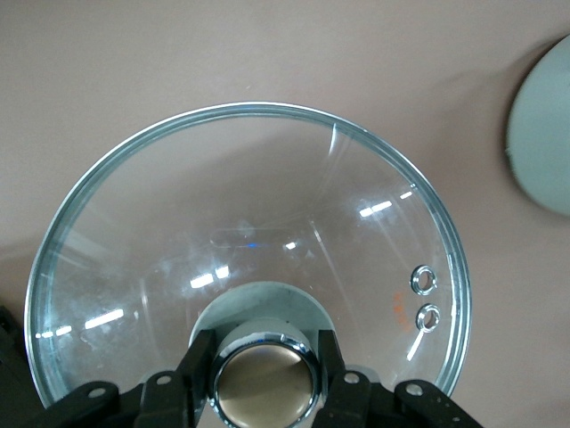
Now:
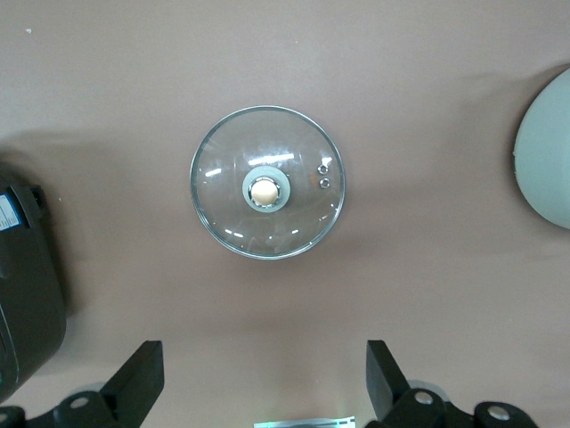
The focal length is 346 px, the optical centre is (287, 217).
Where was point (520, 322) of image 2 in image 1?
[542, 312]
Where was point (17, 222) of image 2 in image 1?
out of view
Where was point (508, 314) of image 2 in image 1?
[529, 308]
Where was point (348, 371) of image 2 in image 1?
hidden
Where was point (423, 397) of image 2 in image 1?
on the gripper
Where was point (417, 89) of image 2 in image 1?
[391, 105]
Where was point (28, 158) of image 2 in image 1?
out of view
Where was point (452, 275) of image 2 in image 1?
hidden
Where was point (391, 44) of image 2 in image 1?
[353, 62]
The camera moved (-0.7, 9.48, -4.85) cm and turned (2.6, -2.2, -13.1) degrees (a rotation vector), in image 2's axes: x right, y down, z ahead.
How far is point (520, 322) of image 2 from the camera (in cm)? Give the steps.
In image 1: (542, 312)
Lens distortion: small
Without the rotation = (542, 312) rotated by (-2.6, 2.2, 13.1) degrees = (536, 392)
Parallax in y = 392 - 322 = 70 px
Pixels from centre = 392 - 217 = 175 px
Depth = (focal length · move down - pixels from centre · move ahead) / parallax = (346 · 9.48 - 175 · (-4.85)) / 70 = (3280.08 - (-848.75)) / 70 = 4128.83 / 70 = 59.0 cm
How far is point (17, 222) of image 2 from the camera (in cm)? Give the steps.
In image 1: out of view, so can't triangulate
Depth ≈ 48.4 cm
